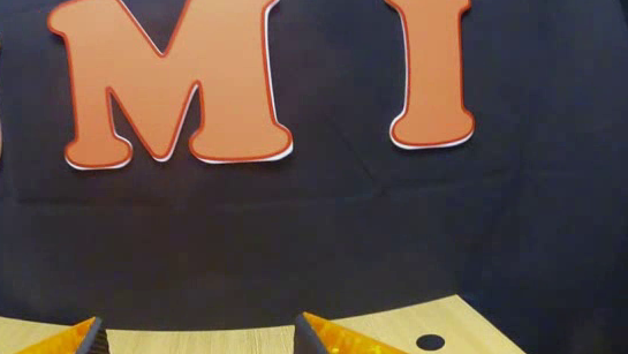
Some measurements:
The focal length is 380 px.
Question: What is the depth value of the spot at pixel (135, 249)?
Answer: 0.552 m.

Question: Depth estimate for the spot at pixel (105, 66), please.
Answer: 0.444 m.

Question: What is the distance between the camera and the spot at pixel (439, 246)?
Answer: 0.663 m.

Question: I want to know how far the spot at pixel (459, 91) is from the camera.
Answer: 0.565 m.

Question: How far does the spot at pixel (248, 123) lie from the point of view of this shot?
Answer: 0.515 m.

